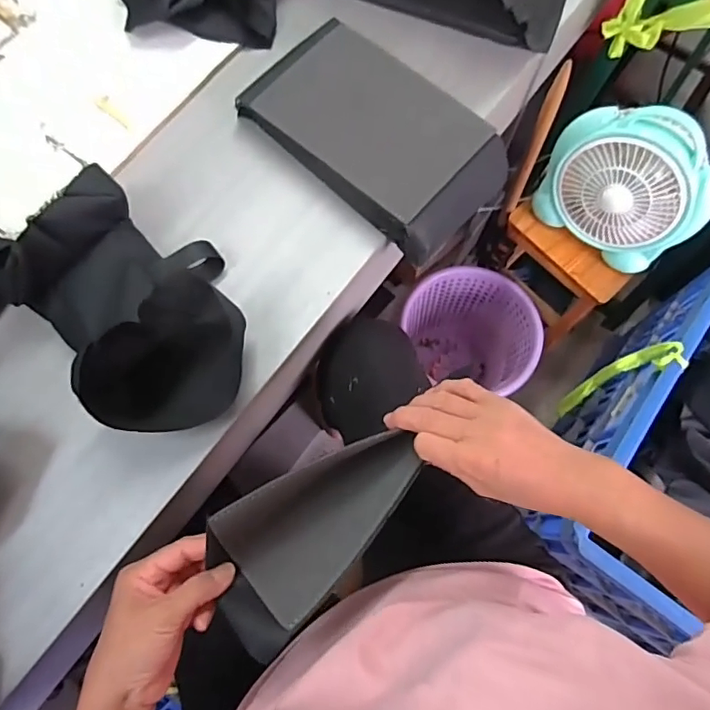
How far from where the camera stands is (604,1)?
0.799m

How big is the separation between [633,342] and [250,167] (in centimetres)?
89.9

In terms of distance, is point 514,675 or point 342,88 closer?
point 514,675

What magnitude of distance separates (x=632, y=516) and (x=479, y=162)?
1.245 feet

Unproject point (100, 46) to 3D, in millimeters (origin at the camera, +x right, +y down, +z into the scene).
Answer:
(-302, -365, 637)

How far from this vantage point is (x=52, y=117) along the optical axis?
60.4 cm

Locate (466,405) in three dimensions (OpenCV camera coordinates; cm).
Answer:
(8.4, 3.9, 40.1)

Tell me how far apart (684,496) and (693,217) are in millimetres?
505

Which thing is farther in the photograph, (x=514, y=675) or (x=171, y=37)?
(x=171, y=37)

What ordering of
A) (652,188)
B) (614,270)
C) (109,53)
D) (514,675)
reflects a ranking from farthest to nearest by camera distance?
(614,270), (652,188), (109,53), (514,675)

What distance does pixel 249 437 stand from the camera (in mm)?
581

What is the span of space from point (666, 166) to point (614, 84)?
2.744 feet

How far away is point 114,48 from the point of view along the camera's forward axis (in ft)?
2.091

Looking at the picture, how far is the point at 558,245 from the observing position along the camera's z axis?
0.927 metres

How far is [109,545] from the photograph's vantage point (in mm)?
480

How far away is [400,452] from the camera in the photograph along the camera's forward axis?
43.1cm

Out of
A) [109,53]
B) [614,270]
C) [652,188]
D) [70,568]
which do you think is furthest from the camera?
[614,270]

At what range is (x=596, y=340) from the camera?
1333 millimetres

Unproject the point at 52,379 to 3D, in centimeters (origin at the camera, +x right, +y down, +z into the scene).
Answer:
(-29.5, 2.4, 51.2)

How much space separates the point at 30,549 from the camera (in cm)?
47.5

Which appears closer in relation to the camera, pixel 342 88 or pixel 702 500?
pixel 342 88

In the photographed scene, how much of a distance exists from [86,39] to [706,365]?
1.166 meters

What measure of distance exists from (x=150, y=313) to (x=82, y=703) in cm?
28.8
